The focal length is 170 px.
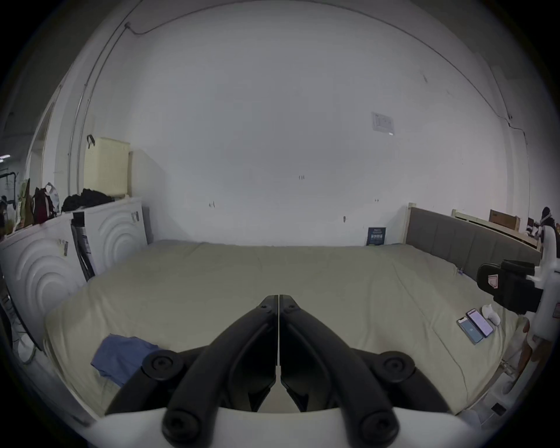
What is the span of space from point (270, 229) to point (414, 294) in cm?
97.3

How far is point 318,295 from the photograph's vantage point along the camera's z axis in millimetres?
590

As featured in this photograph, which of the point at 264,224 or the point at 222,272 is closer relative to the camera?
the point at 222,272

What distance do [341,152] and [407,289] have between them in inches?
37.99

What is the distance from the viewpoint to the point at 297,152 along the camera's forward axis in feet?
3.512

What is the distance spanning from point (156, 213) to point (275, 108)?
1262 millimetres

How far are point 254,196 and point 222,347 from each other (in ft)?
3.676

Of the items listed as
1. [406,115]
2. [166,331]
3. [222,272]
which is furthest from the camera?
[406,115]

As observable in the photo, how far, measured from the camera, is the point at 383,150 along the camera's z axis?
105.8cm

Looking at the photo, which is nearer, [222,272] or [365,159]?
[222,272]

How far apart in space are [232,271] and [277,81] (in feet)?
4.323

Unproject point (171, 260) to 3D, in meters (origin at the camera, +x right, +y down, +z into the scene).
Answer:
(-0.608, 0.201, 0.781)

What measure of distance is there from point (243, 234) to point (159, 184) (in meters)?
0.831

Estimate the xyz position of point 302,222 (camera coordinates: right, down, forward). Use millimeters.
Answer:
(158, -16, 1181)

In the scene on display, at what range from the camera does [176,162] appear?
1.064 meters

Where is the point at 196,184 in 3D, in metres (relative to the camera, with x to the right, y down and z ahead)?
(-0.620, -0.301, 1.109)

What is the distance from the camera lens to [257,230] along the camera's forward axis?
1.190 metres

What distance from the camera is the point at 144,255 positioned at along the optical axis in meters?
0.791

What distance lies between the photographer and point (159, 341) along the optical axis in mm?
305

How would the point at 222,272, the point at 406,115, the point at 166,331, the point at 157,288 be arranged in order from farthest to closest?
the point at 406,115
the point at 222,272
the point at 157,288
the point at 166,331

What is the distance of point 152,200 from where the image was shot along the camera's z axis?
112.5cm

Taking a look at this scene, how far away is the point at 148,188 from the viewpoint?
3.612 feet
